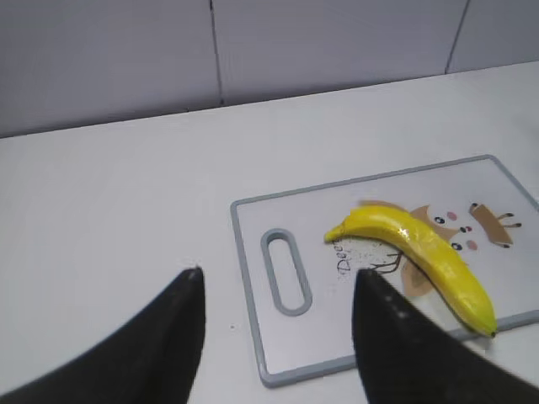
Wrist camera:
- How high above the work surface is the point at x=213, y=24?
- ~0.132 metres
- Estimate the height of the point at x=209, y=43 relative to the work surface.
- ~0.105 metres
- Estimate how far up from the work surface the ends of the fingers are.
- ~0.284 metres
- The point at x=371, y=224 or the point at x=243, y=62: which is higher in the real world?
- the point at x=243, y=62
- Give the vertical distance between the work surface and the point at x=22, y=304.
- ~0.000 metres
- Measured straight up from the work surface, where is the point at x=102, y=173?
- ~0.000 metres
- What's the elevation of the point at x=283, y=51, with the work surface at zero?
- ~0.075 metres
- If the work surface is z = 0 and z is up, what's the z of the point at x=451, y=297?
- ~0.023 metres
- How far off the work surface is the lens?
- ~0.393 metres
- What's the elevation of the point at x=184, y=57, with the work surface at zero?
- ~0.086 metres
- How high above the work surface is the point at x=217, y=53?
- ~0.086 metres
